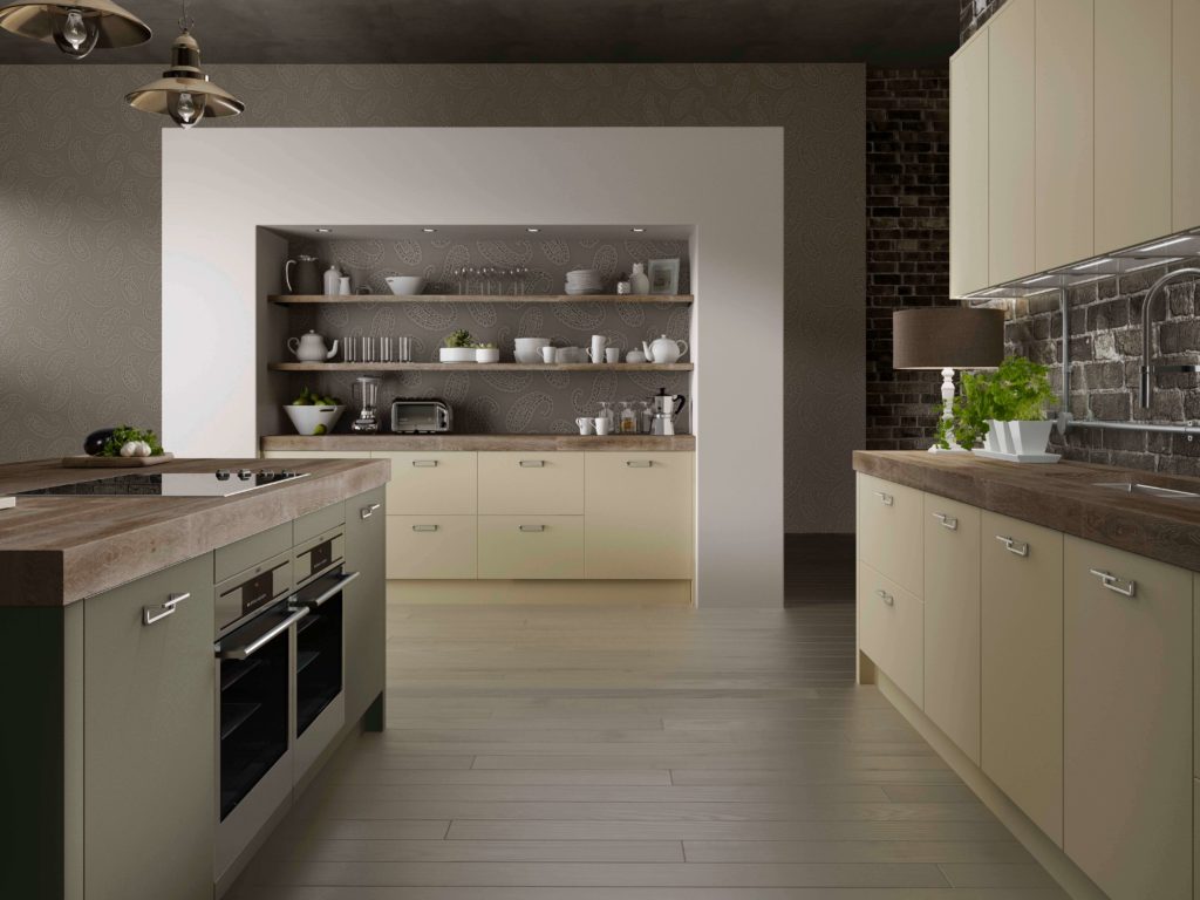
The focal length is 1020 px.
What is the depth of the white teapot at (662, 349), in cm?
584.4
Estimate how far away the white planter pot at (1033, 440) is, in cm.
332.0
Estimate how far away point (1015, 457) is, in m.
3.31
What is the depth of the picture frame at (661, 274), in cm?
606.2
